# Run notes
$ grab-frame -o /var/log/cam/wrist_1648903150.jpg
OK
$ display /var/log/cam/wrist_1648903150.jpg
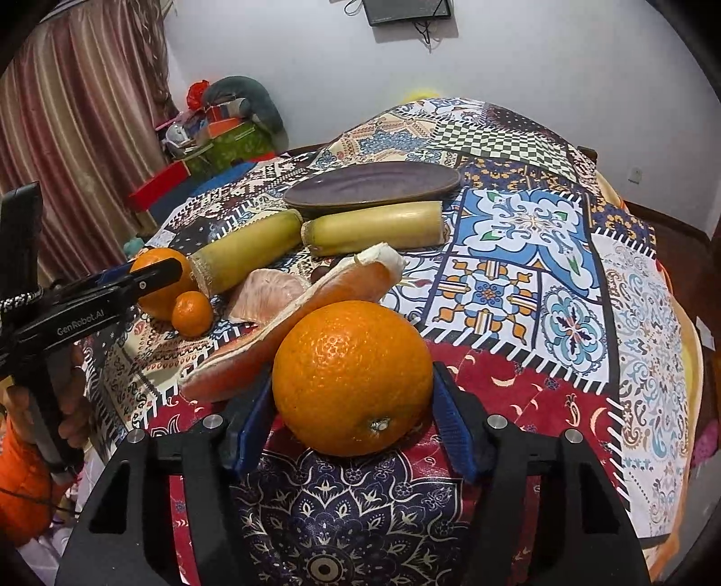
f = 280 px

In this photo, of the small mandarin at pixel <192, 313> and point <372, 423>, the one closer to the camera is point <372, 423>.
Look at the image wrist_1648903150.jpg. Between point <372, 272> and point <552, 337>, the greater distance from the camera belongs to point <552, 337>.
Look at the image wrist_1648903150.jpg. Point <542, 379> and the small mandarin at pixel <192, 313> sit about 22 centimetres from each other.
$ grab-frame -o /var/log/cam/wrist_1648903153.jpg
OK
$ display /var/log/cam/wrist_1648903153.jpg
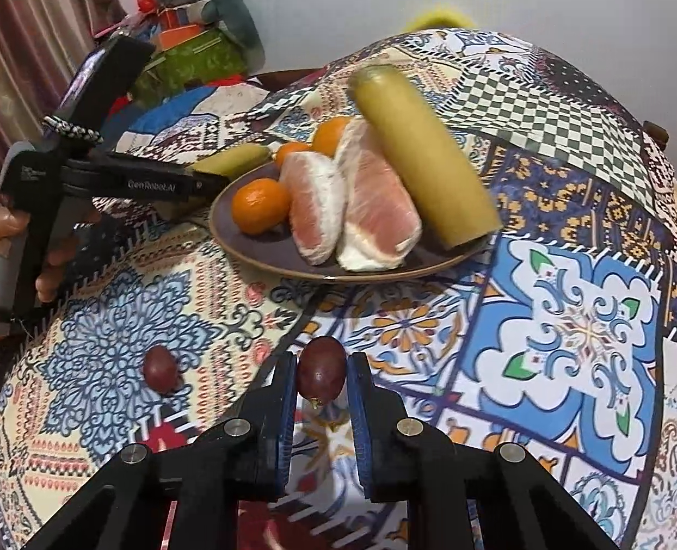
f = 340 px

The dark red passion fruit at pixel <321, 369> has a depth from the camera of 11 centimetres.
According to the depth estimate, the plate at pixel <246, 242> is 20 centimetres from the camera.
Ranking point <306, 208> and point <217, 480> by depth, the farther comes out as point <306, 208>.
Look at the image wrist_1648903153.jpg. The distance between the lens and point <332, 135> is 23 centimetres.
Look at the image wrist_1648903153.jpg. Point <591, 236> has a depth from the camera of 18 centimetres.
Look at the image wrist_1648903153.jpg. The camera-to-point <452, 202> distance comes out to 16 centimetres.
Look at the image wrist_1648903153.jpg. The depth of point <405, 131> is 16 centimetres.
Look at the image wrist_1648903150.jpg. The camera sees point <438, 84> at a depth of 103 centimetres.
